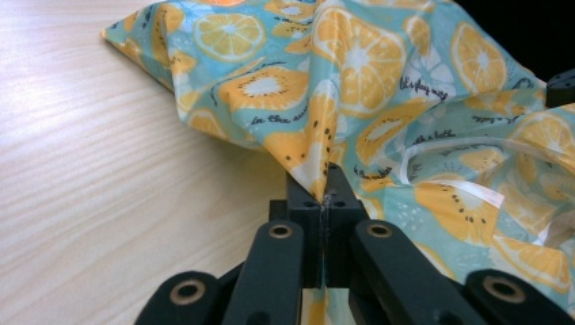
**Question:** Which is closest to the camera between the spot at [250, 94] and the spot at [160, 149]? Use a full sentence.
**Answer:** Between the spot at [250, 94] and the spot at [160, 149], the lens is nearest to the spot at [250, 94].

**Question:** Determine the distance from the cloth at pixel [379, 81] to the spot at [448, 83]. Report lengths in inches. Use a full sentence.
**Answer:** The direct distance between the cloth at pixel [379, 81] and the spot at [448, 83] works out to 2.5 inches.

**Question:** what depth is the cloth at pixel [379, 81] at
Report lengths in inches. Use a full sentence.
**Answer:** From where the picture was taken, the cloth at pixel [379, 81] is about 5.6 inches away.

**Question:** In this photo, does the spot at [164, 184] lie less than 20 inches from the point the shot was taken from?
**Answer:** yes

**Question:** Please tell me the depth of the spot at [126, 159] as seen from the camera. Report lengths in inches. Use a full sentence.
**Answer:** The spot at [126, 159] sits 7.2 inches from the camera.

